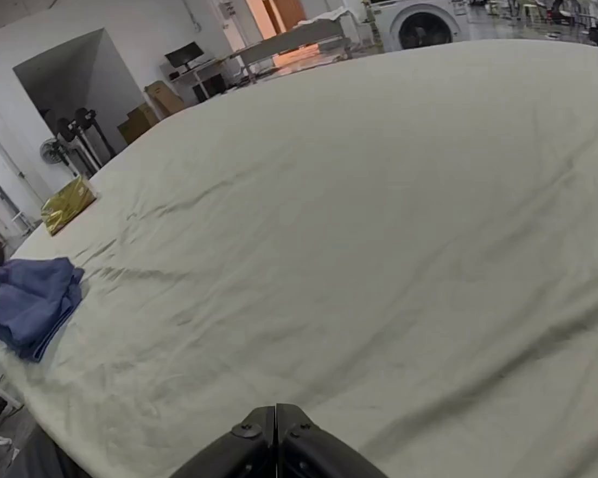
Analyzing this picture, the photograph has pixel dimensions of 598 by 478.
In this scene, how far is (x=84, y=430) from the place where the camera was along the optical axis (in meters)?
0.18

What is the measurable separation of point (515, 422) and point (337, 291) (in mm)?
142

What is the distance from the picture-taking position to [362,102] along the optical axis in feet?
1.65

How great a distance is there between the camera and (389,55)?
81.7 cm

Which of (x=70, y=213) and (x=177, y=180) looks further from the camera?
(x=70, y=213)

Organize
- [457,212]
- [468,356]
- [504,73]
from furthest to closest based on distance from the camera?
[504,73], [457,212], [468,356]

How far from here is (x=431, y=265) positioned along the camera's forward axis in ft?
0.66

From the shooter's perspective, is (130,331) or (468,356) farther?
(130,331)

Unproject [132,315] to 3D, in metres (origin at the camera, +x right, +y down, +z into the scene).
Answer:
(-0.167, 0.074, 0.272)

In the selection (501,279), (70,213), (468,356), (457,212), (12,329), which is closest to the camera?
(468,356)

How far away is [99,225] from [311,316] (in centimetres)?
50.9

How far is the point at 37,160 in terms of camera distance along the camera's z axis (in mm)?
3307

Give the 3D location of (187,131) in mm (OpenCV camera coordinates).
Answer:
(-317, -318, 829)

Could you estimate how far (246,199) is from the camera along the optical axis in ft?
1.19

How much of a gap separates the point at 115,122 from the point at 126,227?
21.184 ft

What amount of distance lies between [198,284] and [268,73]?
6760mm

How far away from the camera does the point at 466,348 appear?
0.489ft

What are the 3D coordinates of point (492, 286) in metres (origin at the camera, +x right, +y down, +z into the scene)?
(0.124, 0.027, 0.171)

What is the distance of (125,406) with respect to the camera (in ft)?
0.63

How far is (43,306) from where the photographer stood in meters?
0.32

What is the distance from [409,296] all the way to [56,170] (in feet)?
16.43

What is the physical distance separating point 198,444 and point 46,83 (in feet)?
24.44
